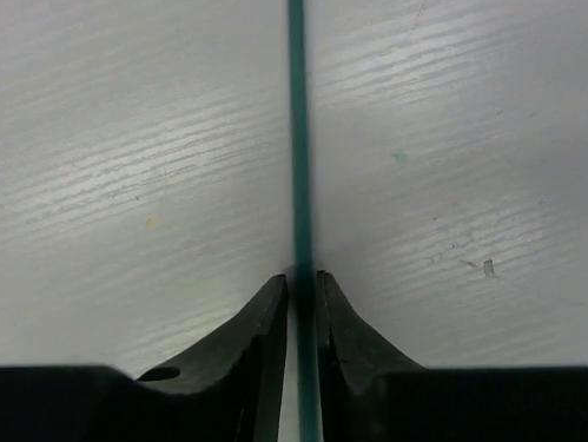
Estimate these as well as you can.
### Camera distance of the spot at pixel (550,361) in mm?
Somewhere near 146 millimeters.

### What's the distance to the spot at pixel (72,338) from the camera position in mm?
The spot at pixel (72,338) sits about 158 millimeters away.

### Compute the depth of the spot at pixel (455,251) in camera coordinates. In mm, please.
Around 143 millimeters.

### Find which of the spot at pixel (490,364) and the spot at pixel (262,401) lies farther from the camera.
The spot at pixel (490,364) sits farther back.

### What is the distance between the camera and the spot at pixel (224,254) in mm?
Depth: 149 millimeters.

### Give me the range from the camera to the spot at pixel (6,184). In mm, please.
The camera is 150 millimeters from the spot at pixel (6,184).

